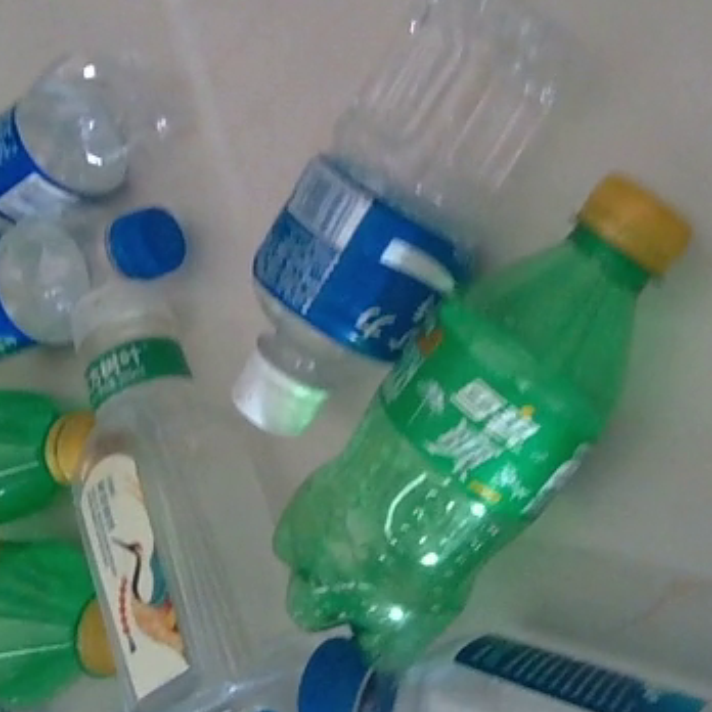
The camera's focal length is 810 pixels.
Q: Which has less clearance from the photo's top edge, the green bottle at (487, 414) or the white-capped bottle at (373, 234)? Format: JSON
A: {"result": "the white-capped bottle"}
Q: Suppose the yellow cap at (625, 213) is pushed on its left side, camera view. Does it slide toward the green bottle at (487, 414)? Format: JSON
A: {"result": "no"}
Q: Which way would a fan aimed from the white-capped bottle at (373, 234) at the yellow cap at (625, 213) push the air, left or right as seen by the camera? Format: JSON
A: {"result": "right"}
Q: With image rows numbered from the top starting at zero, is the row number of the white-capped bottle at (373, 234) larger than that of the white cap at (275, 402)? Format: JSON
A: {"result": "no"}
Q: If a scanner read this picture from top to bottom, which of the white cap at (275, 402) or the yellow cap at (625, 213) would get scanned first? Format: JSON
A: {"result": "the yellow cap"}
